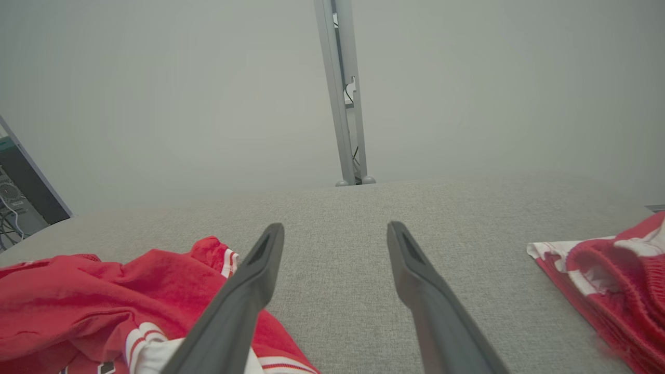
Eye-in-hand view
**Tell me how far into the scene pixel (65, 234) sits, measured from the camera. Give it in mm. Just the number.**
455

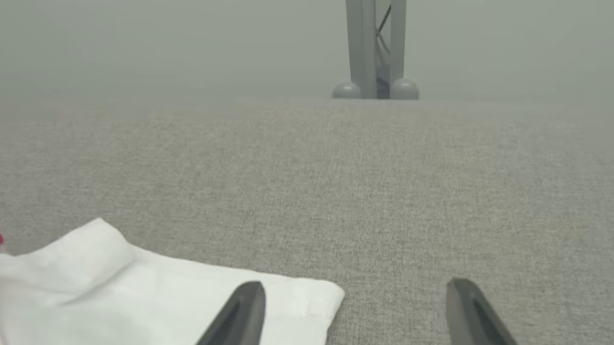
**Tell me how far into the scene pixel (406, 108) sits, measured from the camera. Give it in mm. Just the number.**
325

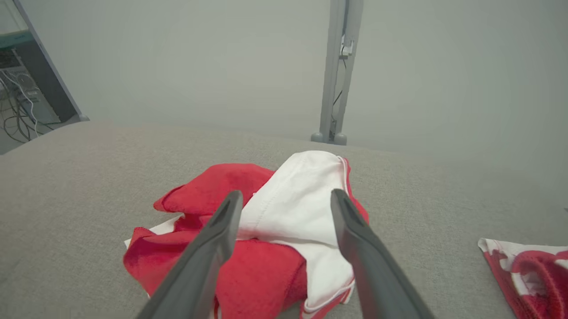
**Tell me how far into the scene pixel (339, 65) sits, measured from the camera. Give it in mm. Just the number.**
603

